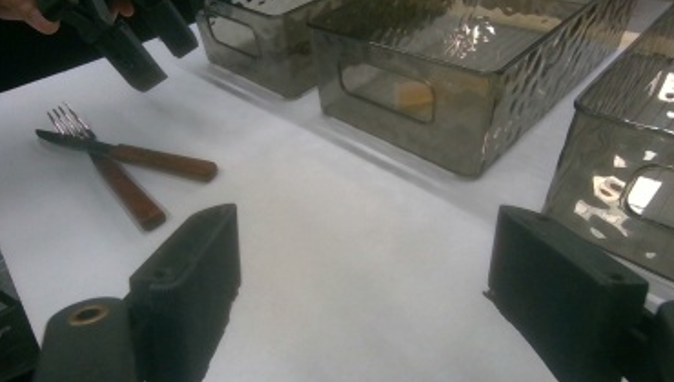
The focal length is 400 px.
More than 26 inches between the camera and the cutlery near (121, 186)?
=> no
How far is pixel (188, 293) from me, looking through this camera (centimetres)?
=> about 6.7 centimetres
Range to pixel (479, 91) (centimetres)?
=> about 22.2 centimetres
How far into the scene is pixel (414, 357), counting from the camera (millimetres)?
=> about 181 millimetres
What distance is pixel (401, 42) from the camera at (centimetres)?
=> about 38.6 centimetres
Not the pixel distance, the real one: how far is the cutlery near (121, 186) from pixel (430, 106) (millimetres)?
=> about 223 millimetres
